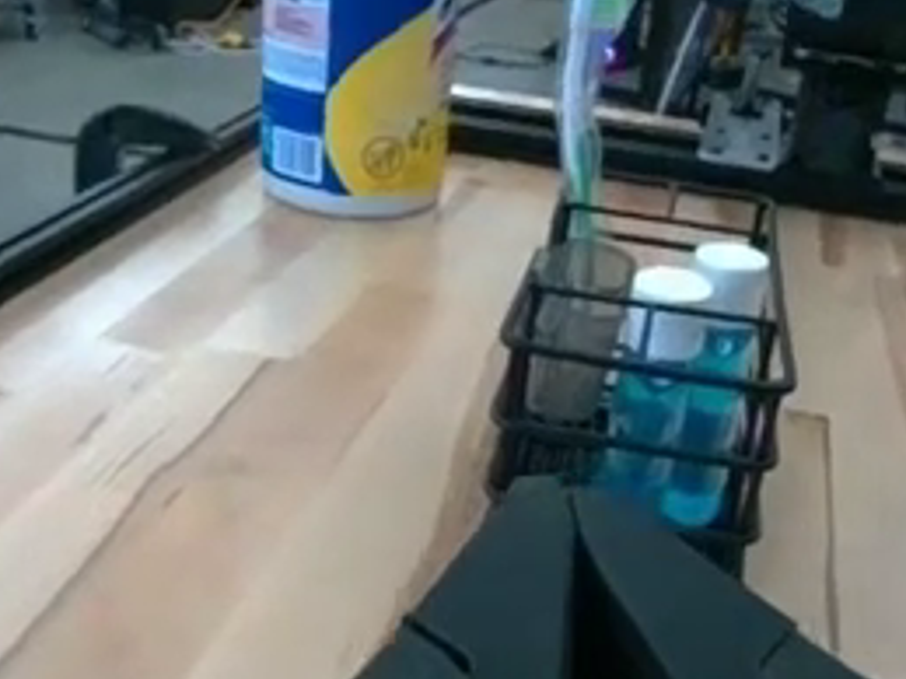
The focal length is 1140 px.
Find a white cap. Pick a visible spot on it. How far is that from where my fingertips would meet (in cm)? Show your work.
Where the fingertips would meet: pixel (566, 532), depth ~ 11.0 cm
White cap: pixel (680, 344), depth ~ 35.2 cm
Ahead = object depth - fingertip depth = 35.2 - 11.0 = 24.2 cm
Right of the fingertips ~ 5.8 cm
Down from the fingertips ~ -1.6 cm
Distance = sqrt(ahead**2 + right**2 + down**2) = sqrt(24.2**2 + 5.8**2 + (-1.6)**2) = 24.9 cm
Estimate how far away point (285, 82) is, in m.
0.648
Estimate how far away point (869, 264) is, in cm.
67.4
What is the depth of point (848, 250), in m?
0.689
